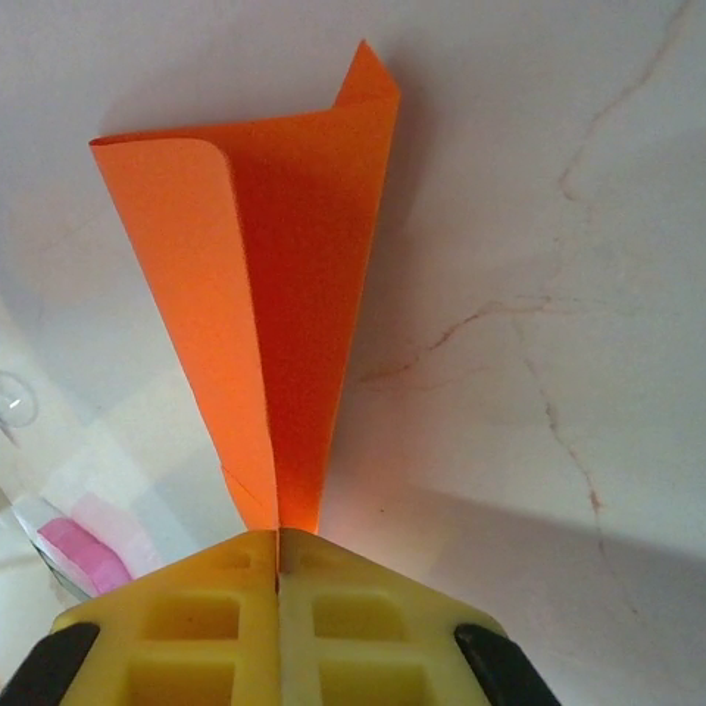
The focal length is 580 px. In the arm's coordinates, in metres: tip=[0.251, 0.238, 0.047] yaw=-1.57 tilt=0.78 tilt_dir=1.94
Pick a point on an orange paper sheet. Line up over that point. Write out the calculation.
Orange paper sheet: pixel (250, 216)
Where the gripper would land: (403, 433)
Error right in the image ≈ -0.014 m
Error up in the image ≈ 0.053 m
Image right, in the arm's axes = (cos(yaw), sin(yaw)) = (cos(-1.57), sin(-1.57)) = (0.001, -1.000)
Image up, in the arm's axes = (-sin(yaw), cos(yaw)) = (1.000, 0.001)
Move = error right · image right + error up · image up = -0.014 · (0.001, -1.000) + 0.053 · (1.000, 0.001) = (0.053, 0.014) m
Goal = tip + move = (0.251, 0.238) + (0.053, 0.014) = (0.304, 0.252) m
Distance to move = √(0.053² + 0.014²) = 0.055 m
Lined up before the move (within 0.02 m)? 0.055 ≥ 0.02, so no
